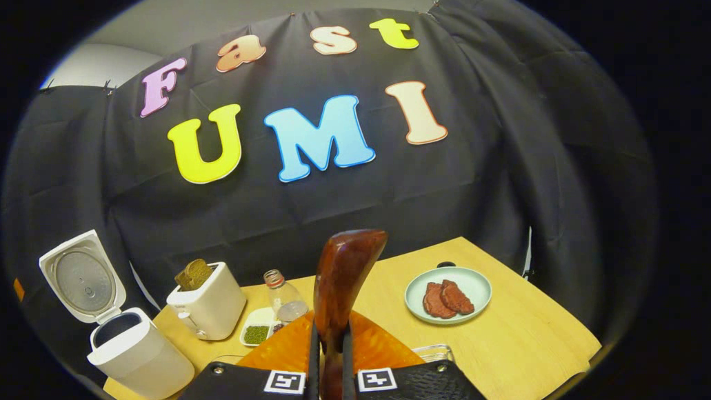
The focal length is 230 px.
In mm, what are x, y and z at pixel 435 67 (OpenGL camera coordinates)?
(357, 635, -725)

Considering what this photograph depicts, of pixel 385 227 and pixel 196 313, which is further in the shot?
pixel 385 227

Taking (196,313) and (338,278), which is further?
(196,313)

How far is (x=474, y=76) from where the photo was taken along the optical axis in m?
0.702

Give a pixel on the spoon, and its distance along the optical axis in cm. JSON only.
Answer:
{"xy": [340, 290], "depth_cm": 9.2}

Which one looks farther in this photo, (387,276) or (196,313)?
(387,276)

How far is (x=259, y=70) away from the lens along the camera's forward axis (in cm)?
66.8

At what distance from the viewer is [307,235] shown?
2.484 feet

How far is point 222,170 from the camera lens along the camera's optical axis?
2.268 ft

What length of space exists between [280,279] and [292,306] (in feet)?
0.205

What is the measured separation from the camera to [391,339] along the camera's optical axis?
0.303 feet

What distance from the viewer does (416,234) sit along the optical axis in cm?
77.6

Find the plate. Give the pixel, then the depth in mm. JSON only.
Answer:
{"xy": [448, 295], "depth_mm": 413}

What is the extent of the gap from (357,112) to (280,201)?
1.471 feet

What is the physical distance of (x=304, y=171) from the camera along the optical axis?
73.3 cm

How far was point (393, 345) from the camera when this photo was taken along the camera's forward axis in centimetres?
8.6

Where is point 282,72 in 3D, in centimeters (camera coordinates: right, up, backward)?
(-25.7, 57.0, -68.2)

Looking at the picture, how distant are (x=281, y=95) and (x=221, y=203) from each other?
1.661ft

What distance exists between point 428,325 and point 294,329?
39.0 centimetres
